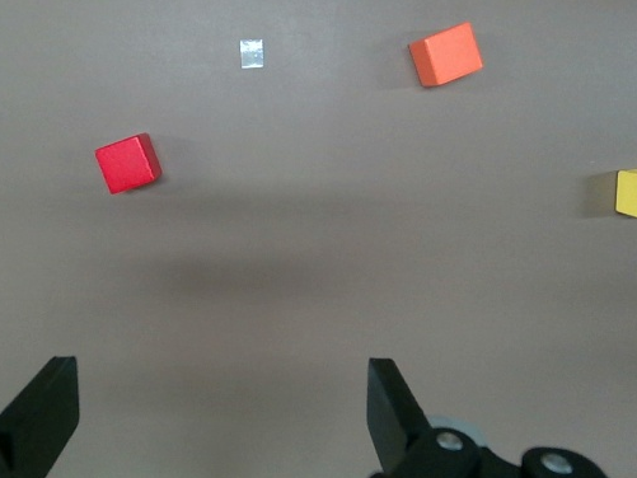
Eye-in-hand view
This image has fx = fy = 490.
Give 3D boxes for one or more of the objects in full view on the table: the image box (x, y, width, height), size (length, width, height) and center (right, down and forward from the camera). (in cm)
1. orange cube: [409, 22, 74, 64]; [5.9, 5.0, 4.8]; [13.0, -19.3, 52.2] cm
2. red cube: [95, 133, 66, 62]; [5.3, 4.9, 5.3]; [-19.7, -8.1, 50.0] cm

